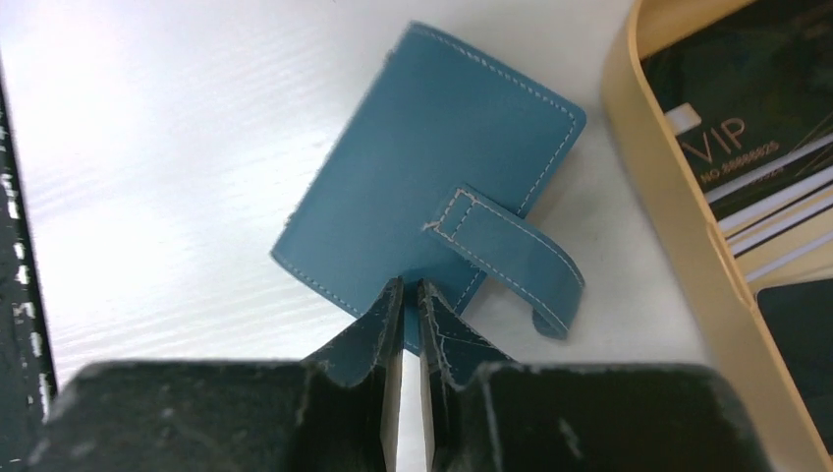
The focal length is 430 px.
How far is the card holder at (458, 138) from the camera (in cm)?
15.0
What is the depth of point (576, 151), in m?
0.165
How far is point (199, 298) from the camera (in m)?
0.188
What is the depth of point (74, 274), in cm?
19.9
